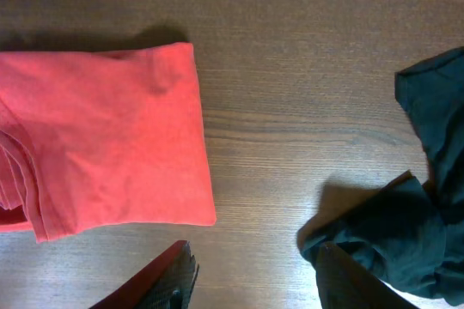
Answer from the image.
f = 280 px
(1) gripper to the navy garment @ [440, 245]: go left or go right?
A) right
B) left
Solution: A
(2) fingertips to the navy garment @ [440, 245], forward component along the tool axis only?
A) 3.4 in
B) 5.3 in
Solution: B
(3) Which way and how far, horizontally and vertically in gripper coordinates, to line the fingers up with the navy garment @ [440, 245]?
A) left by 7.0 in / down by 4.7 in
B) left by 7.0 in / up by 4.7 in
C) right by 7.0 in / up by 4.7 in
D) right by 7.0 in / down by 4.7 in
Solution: D
